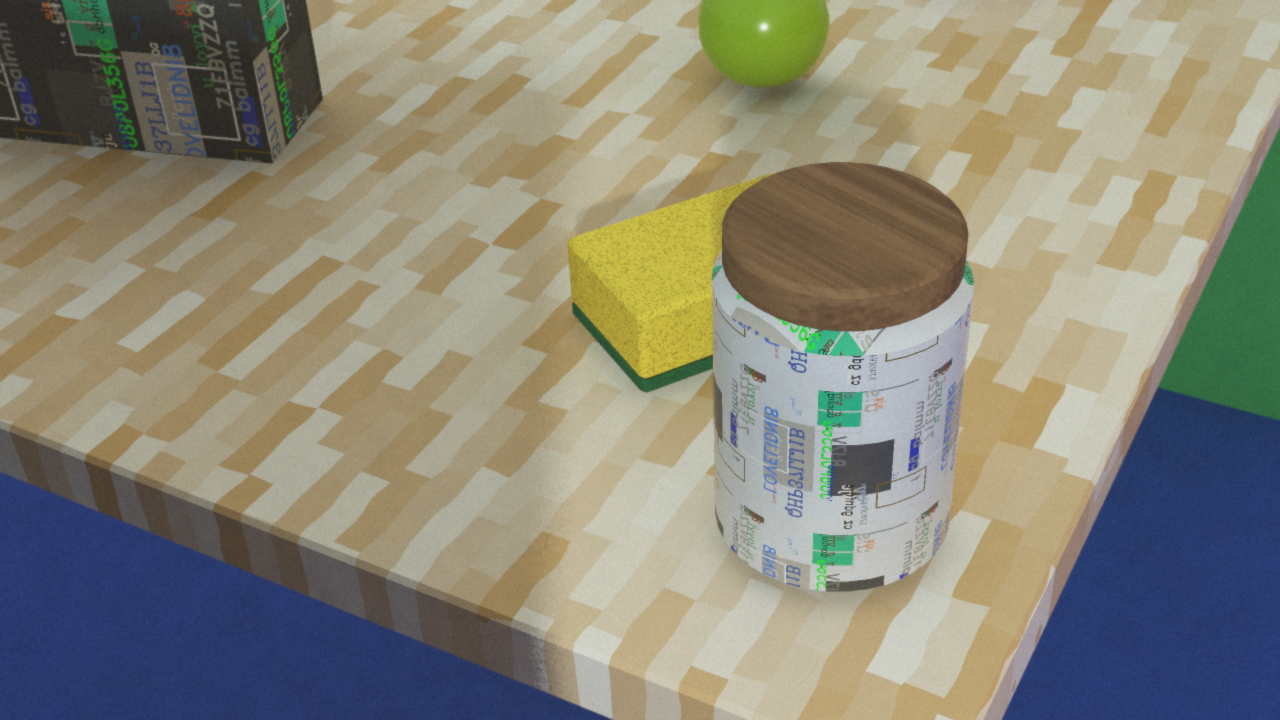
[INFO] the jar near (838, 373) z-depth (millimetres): 483
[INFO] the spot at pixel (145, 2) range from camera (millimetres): 738
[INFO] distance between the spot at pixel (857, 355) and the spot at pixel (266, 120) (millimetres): 385
